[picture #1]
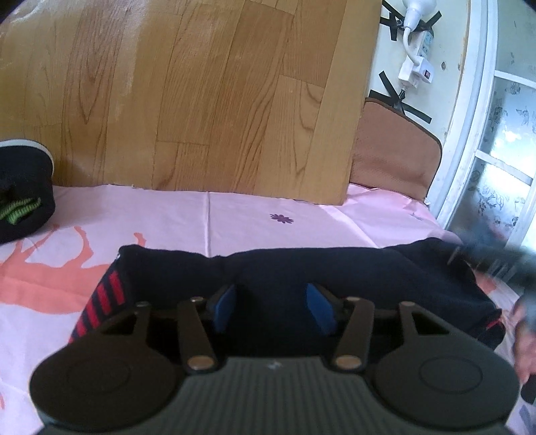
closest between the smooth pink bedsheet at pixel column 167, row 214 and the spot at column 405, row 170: The smooth pink bedsheet at pixel column 167, row 214
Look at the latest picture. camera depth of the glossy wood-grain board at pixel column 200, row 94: 32.1 cm
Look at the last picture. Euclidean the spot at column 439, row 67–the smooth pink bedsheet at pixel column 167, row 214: 69.1 cm
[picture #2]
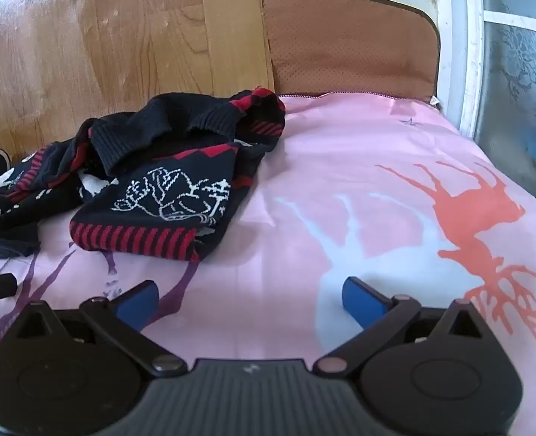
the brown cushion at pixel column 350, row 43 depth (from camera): 37.5 cm
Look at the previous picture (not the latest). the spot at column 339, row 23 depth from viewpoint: 31.4 cm
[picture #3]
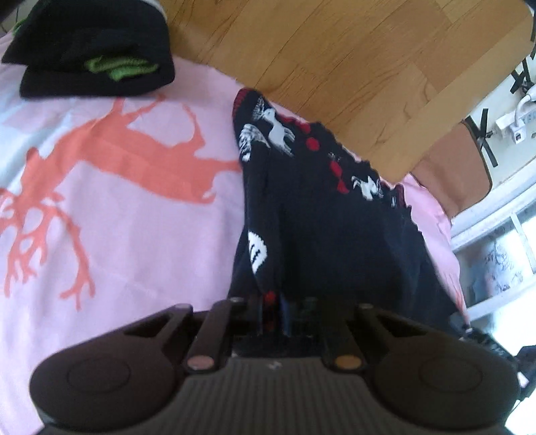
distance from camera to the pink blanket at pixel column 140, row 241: 13.9 cm
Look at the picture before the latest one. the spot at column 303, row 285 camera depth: 15.4 cm
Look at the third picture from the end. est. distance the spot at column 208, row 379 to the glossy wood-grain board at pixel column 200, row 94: 37.3 cm
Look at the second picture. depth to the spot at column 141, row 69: 37.2 cm
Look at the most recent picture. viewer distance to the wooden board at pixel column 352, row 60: 30.9 cm
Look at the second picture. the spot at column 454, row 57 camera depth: 37.3 cm
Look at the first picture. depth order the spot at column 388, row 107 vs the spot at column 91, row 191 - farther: The spot at column 388, row 107
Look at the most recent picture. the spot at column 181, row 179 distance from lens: 17.8 cm
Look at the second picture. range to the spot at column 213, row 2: 33.0 cm
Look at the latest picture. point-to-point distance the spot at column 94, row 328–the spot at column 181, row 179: 12.3 cm
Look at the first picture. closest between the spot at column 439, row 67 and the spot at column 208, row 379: The spot at column 208, row 379
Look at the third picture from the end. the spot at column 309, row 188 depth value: 45.7 cm
